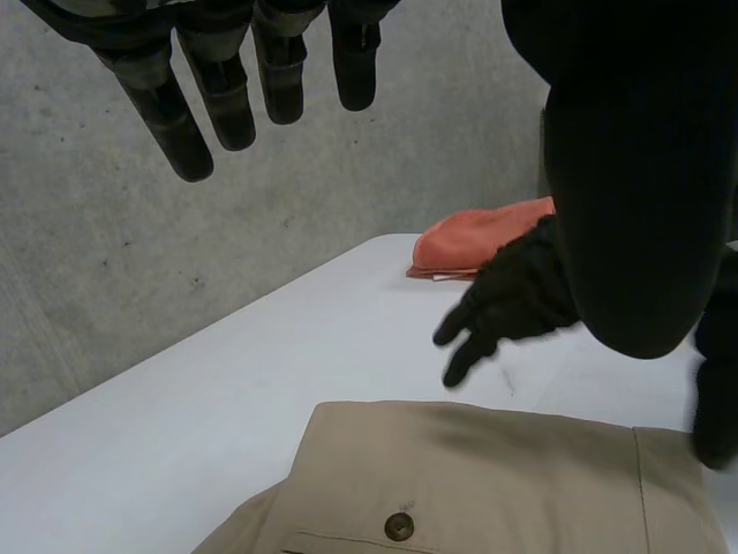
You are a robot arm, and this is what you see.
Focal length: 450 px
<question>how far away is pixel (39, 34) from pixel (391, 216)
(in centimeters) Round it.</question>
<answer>70 cm</answer>
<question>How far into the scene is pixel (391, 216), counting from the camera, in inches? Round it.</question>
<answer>42 in</answer>
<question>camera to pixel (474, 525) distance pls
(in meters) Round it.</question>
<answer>0.26 m</answer>
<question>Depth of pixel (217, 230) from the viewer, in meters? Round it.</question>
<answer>0.74 m</answer>
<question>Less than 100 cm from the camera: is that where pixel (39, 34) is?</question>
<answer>Yes</answer>
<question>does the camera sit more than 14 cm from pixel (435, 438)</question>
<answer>Yes</answer>
